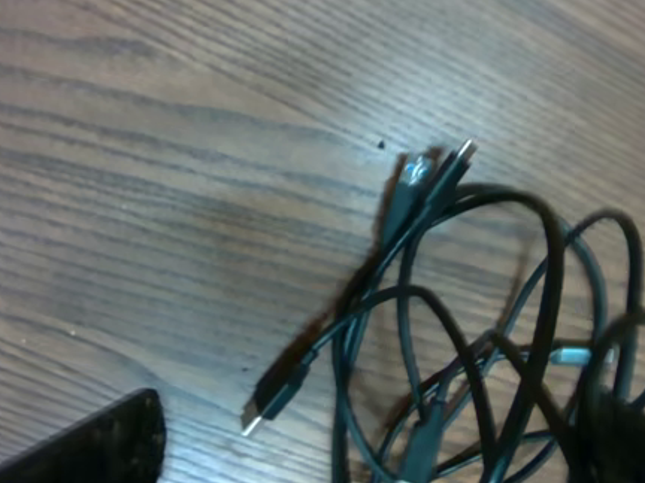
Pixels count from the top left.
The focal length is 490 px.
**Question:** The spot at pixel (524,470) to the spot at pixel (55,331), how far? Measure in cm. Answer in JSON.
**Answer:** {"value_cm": 23.1}

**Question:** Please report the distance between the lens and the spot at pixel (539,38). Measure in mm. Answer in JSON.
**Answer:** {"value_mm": 207}

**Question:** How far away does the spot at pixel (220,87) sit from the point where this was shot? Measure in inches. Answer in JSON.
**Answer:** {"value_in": 8.1}

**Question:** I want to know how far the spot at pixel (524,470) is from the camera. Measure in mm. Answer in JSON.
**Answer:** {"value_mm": 237}

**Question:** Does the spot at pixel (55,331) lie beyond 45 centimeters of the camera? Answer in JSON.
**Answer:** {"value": false}

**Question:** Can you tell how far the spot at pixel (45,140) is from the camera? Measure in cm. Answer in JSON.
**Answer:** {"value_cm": 20.8}

